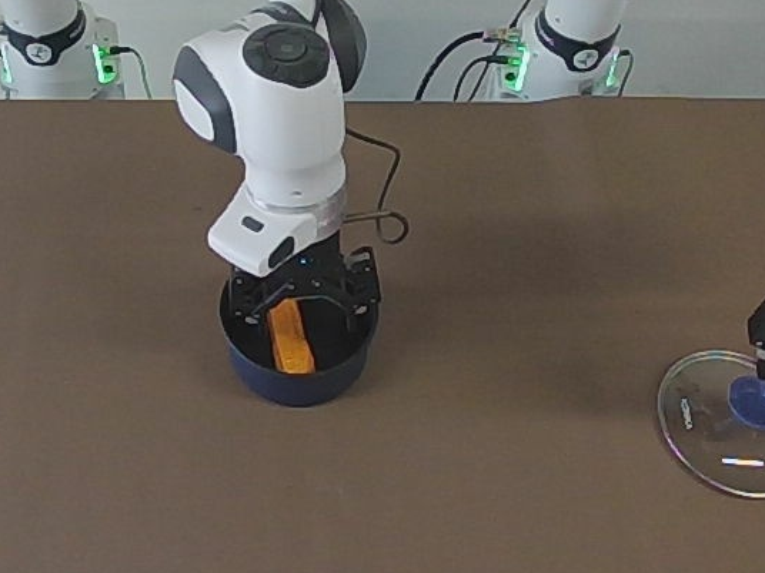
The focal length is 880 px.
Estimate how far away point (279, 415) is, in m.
0.957
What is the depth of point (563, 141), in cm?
120.4
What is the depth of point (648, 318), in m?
1.030
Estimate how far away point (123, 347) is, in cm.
100.5
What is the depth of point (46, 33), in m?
1.272
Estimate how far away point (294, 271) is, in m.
0.804
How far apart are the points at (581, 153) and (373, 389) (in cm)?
46.6
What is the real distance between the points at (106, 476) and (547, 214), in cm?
63.4
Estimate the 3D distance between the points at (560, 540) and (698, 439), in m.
0.201
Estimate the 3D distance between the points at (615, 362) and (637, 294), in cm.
10.4
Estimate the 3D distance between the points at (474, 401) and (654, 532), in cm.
21.9
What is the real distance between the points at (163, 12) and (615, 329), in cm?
125.9
